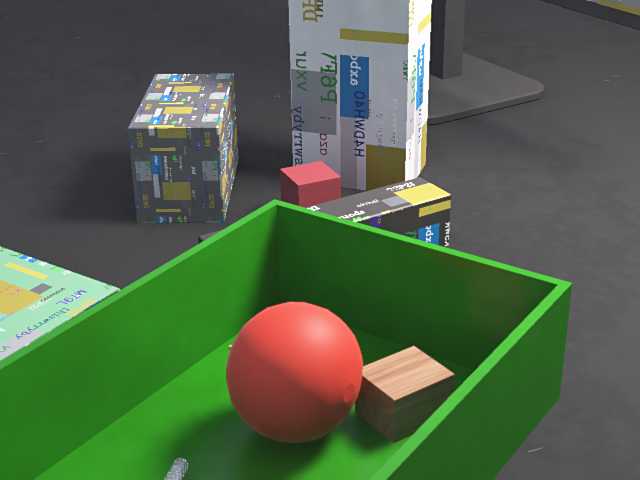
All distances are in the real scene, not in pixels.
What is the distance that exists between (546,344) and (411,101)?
0.320m

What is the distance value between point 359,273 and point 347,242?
2.1 centimetres

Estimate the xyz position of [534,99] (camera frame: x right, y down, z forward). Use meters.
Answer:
(0.214, -0.140, 1.045)

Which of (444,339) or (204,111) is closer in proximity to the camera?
(444,339)

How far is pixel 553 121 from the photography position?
99.6 centimetres

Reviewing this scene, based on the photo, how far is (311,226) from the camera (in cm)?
65.0

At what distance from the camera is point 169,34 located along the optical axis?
4.205 feet

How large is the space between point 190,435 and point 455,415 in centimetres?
16.6

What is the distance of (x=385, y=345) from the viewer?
645 mm

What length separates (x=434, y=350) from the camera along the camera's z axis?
63.2 cm

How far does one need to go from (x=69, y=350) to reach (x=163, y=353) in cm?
7.7

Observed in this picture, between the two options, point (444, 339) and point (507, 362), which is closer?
point (507, 362)

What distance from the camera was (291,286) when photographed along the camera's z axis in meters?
0.680

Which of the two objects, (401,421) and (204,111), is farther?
(204,111)

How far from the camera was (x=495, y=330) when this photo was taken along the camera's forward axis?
60.0 cm

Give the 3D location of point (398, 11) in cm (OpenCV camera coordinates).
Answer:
(5.9, -17.1, 78.3)

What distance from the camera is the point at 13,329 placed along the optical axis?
63.5cm
